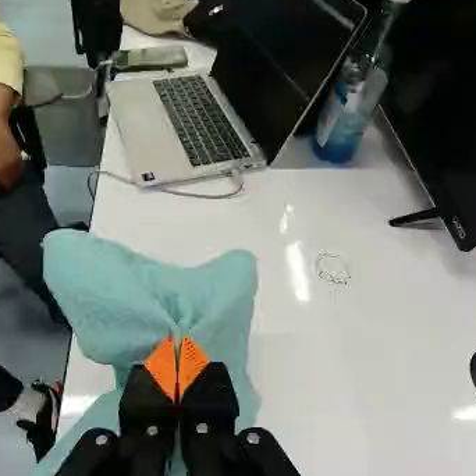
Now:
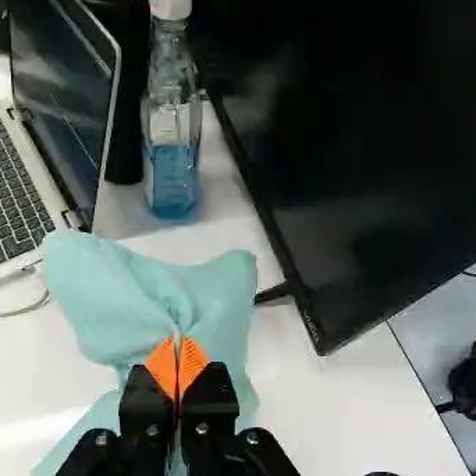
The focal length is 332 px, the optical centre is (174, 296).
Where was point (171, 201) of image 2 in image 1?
[339, 149]
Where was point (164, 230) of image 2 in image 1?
[326, 169]
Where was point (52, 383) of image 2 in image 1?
[243, 242]
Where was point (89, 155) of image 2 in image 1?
[304, 94]
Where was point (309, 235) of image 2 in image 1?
[470, 156]
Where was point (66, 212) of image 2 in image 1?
[253, 142]
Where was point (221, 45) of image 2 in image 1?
[404, 38]
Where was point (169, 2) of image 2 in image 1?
out of view
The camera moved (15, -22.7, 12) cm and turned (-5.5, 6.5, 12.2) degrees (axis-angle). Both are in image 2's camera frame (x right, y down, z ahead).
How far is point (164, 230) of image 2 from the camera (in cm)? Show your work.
In image 1: (326, 169)
Lens distortion: small
Without the rotation = (326, 169) rotated by (5.5, -6.5, -12.2) degrees = (255, 111)
Disparity in y = 111 - 230 = -119 px
Pixels from centre = 111 - 296 = -185 px
Depth = (focal length * move down - pixels from centre * move ahead) / disparity = (332 * (-22.7) - (-185) * 12) / (-119) = (-7536.4 - (-2220)) / (-119) = -5316.4 / (-119) = 44.7 cm
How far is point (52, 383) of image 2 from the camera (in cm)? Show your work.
In image 1: (243, 242)
Lens distortion: small
Without the rotation = (243, 242) rotated by (5.5, -6.5, -12.2) degrees = (189, 200)
Disparity in y = 200 - 383 = -183 px
Pixels from centre = 200 - 296 = -96 px
Depth = (focal length * move down - pixels from centre * move ahead) / disparity = (332 * (-22.7) - (-96) * 12) / (-183) = (-7536.4 - (-1152)) / (-183) = -6384.4 / (-183) = 34.9 cm
